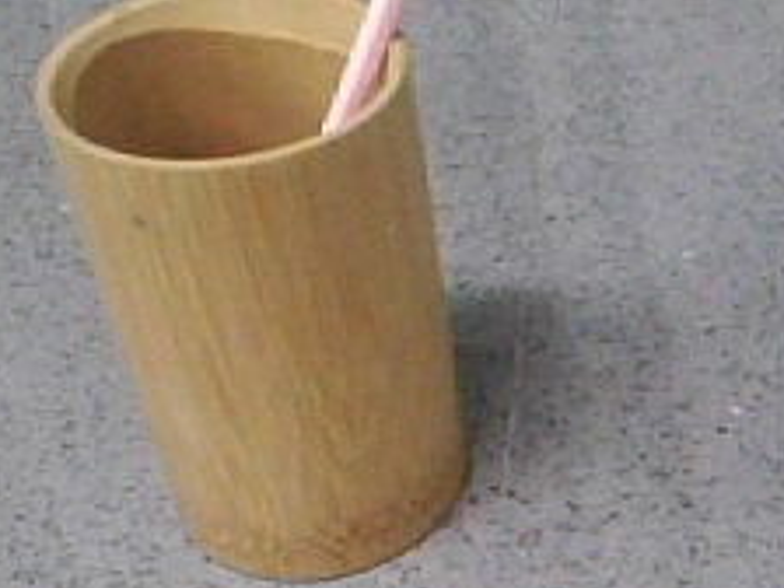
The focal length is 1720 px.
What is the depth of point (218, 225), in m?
0.361
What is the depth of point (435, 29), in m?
0.643
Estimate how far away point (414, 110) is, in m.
0.384
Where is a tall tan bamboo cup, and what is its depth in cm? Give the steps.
Position in the image: (264, 250)
Endpoints: (115, 329), (433, 219)
Apparent size = √((433 − 115)² + (329 − 219)²) = 336 px
True size ≈ 7.7 cm
Depth = focal length × true size / apparent size = 1720 × 7.7 / 336 = 39.4 cm
